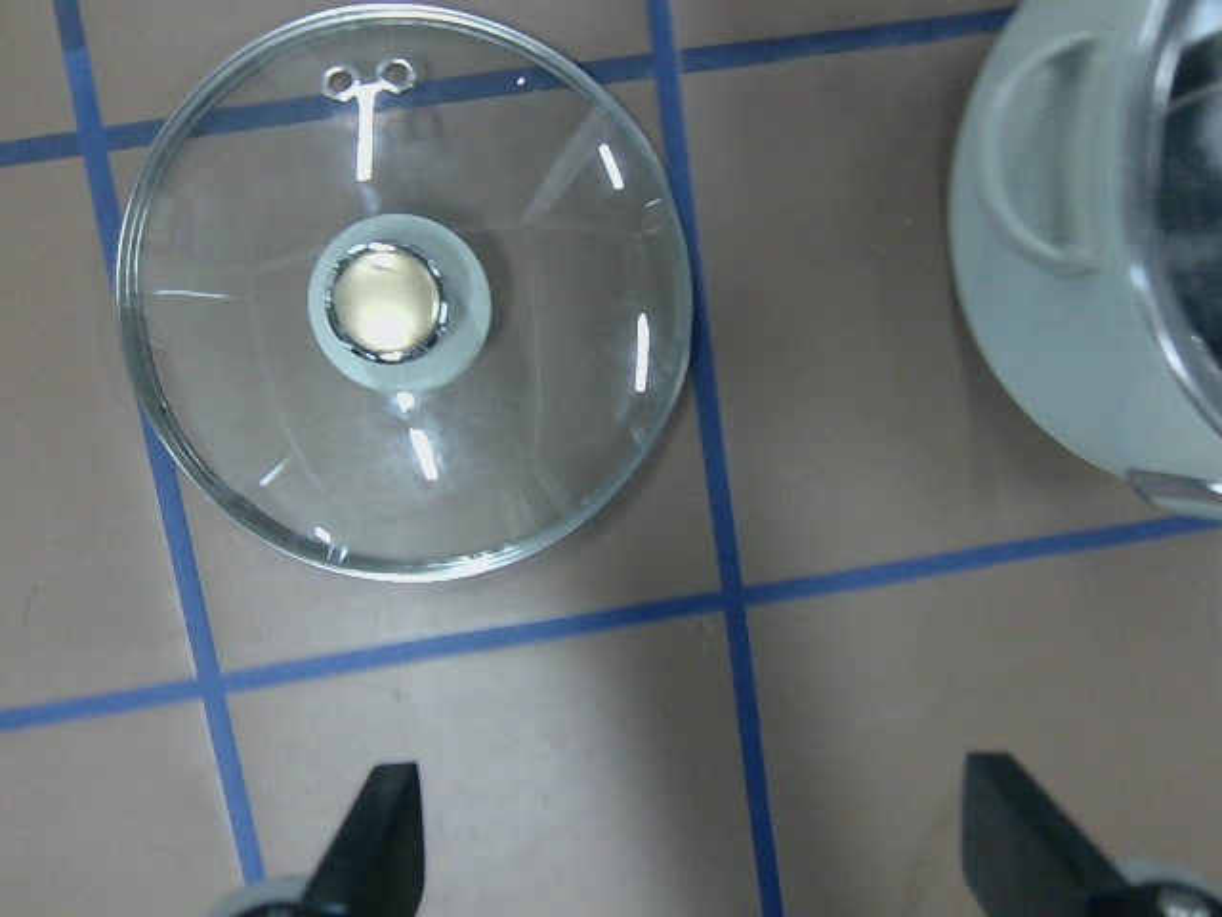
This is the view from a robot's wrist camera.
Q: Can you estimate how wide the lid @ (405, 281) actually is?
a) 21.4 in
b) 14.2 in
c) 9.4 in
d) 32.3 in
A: c
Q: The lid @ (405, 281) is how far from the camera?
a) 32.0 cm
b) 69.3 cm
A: a
